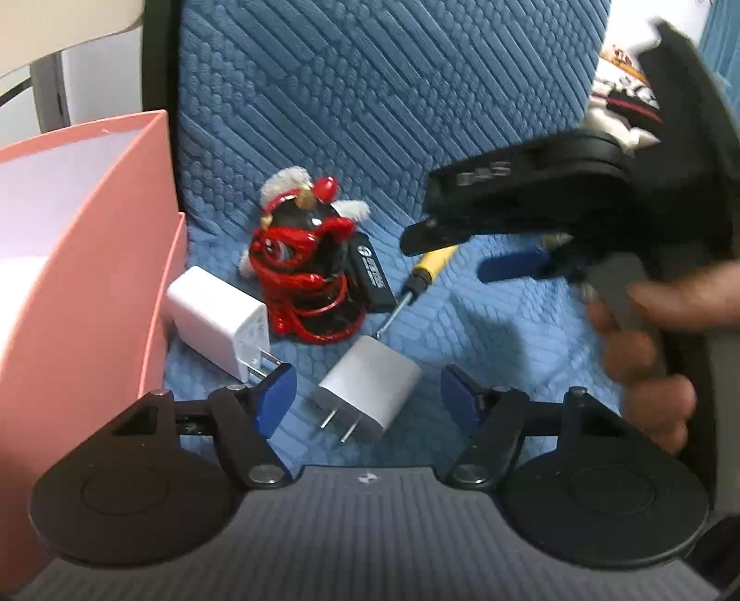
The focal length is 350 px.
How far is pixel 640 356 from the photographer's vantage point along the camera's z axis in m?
0.101

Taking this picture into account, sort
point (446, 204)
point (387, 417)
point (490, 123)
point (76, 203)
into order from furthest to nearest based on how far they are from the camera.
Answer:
point (490, 123) → point (76, 203) → point (387, 417) → point (446, 204)

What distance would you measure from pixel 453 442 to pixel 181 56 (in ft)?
0.979

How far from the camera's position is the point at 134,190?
0.143 m

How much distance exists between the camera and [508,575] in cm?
3.5

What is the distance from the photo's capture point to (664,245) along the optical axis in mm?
95

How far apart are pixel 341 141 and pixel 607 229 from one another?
0.202 meters

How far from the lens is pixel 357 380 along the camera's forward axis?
17.8cm

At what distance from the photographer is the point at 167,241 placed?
204 mm

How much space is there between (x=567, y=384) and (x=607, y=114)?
267mm

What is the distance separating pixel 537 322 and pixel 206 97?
30.5 centimetres

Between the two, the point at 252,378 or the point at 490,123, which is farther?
the point at 490,123

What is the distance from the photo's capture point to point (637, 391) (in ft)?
0.333

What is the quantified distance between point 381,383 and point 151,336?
128mm

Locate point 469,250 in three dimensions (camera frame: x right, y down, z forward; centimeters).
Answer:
(9.4, -4.1, 32.0)

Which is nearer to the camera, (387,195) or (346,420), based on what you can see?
(346,420)

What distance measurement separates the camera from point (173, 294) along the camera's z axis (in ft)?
0.551

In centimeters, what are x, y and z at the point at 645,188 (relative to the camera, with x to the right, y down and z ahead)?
(9.4, -3.6, 8.8)

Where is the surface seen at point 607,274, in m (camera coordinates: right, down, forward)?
(0.103, -0.008, 0.126)

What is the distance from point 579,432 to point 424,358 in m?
0.158

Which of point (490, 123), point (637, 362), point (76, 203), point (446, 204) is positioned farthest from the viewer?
point (490, 123)

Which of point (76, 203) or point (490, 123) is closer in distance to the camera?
point (76, 203)

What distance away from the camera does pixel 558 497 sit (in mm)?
50
